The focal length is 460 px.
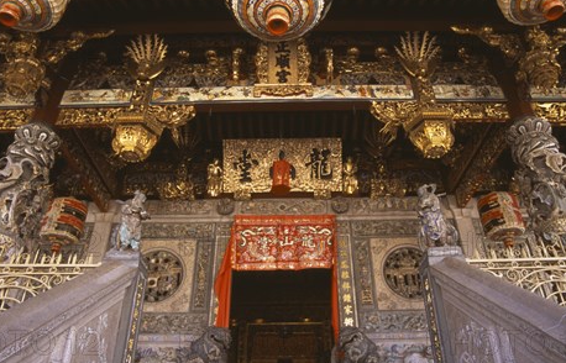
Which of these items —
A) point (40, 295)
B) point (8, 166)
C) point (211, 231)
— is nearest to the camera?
point (40, 295)

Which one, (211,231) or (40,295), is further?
(211,231)

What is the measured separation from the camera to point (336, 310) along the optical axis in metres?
6.04

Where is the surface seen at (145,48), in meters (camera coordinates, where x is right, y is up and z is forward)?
(-1.61, 1.56, 5.36)

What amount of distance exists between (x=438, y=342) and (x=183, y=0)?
4.29 metres

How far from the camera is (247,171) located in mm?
6252

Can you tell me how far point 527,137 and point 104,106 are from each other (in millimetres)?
4720

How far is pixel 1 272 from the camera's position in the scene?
128 inches

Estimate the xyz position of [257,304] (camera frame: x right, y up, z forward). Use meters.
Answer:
(-0.48, -2.36, 8.84)

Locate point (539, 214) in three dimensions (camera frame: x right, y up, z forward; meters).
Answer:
(2.47, -0.31, 4.30)

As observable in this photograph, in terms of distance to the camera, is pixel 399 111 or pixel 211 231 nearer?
pixel 399 111

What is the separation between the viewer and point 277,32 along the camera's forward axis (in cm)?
326

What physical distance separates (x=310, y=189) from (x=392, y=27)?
229 cm

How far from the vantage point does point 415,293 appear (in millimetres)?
6173

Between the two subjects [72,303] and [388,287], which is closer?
[72,303]

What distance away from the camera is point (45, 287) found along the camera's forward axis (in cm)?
315

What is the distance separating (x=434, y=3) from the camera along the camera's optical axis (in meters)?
5.13

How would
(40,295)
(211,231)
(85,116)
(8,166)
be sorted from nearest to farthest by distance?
1. (40,295)
2. (8,166)
3. (85,116)
4. (211,231)

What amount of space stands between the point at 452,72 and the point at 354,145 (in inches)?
71.6

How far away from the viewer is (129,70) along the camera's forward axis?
18.0 feet

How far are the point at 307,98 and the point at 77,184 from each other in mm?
3890

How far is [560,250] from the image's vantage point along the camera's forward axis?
3.99 m

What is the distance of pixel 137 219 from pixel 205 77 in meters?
2.58
